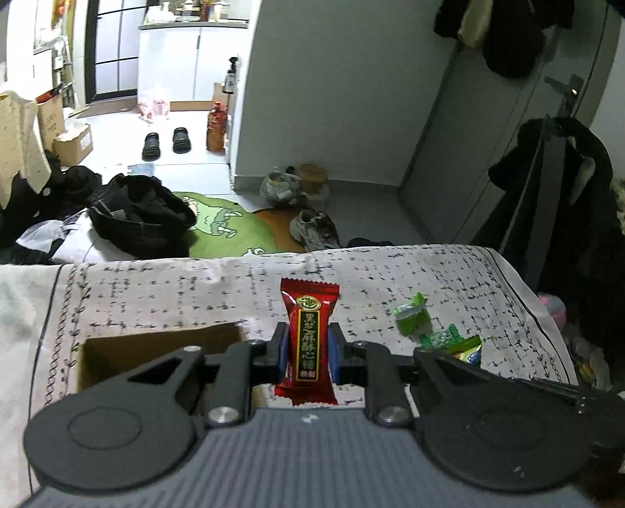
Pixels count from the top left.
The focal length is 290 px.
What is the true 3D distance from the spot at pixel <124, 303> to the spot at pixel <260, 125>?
1.041 m.

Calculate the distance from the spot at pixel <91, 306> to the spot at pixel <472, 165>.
1.345 m.

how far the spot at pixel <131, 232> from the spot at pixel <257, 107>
0.713 m.

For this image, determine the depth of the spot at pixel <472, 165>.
1.071 m.

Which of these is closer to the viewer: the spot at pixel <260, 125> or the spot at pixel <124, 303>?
The spot at pixel <124, 303>.

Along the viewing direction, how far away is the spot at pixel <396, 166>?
1.476 m.

